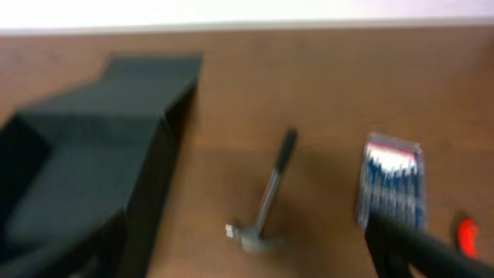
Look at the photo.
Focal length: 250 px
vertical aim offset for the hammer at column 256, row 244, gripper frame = down by 0.16m
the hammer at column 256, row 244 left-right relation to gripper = right
